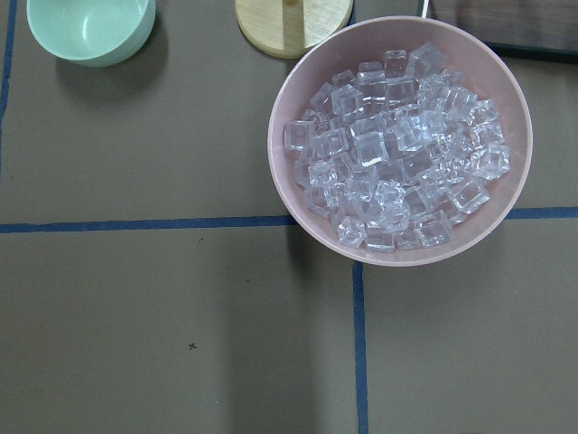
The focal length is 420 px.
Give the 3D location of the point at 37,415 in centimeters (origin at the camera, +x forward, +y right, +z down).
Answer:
(42.9, -26.1, 20.6)

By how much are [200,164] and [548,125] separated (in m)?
0.35

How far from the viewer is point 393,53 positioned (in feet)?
1.19

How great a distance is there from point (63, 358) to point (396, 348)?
1.116 ft

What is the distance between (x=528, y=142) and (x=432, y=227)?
0.318 ft

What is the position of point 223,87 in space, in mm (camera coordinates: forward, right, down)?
(453, -72, -139)

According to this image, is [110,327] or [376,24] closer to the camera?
[376,24]

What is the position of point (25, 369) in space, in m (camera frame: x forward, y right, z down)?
(0.437, -0.278, 0.162)

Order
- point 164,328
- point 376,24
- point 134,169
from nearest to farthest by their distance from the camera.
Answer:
point 376,24 < point 164,328 < point 134,169

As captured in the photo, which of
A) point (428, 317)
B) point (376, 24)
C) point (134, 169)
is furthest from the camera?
point (134, 169)

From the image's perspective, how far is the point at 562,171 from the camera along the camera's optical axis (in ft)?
1.31

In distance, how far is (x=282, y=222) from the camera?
426 mm

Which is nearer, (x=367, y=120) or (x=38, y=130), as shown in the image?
(x=367, y=120)

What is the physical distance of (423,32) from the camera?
13.60 inches

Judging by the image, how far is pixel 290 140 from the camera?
14.46 inches

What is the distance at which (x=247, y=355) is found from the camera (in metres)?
0.41

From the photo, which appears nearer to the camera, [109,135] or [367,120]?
[367,120]

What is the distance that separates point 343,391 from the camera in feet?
1.30

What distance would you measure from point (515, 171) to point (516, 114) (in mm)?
45

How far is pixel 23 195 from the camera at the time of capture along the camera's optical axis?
46.5cm

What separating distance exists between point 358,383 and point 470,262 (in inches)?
6.20

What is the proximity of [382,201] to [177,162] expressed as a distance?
225 mm

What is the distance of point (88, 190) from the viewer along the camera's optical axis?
45.6 centimetres
